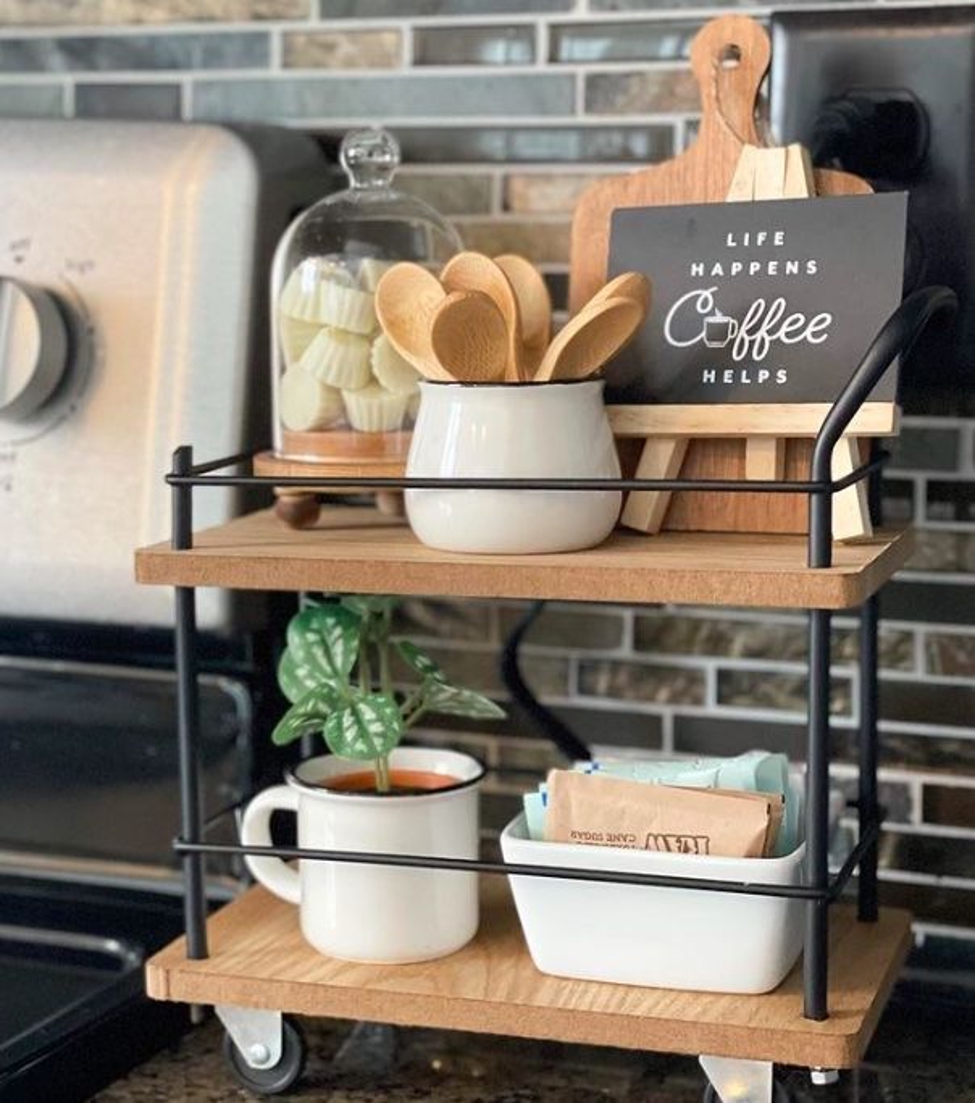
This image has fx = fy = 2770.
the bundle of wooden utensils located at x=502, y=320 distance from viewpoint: 978 mm.
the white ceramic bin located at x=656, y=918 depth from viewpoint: 971 mm.
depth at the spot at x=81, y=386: 1134 mm.
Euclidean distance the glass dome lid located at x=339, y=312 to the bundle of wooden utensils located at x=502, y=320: 84 mm.
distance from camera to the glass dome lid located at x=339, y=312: 1036 mm.
